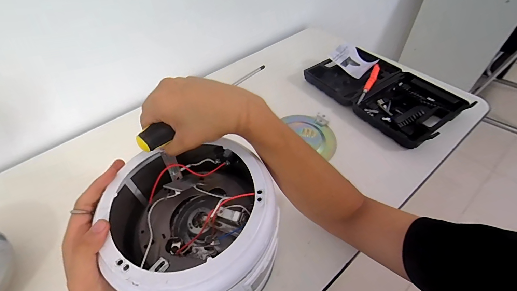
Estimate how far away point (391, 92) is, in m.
0.61
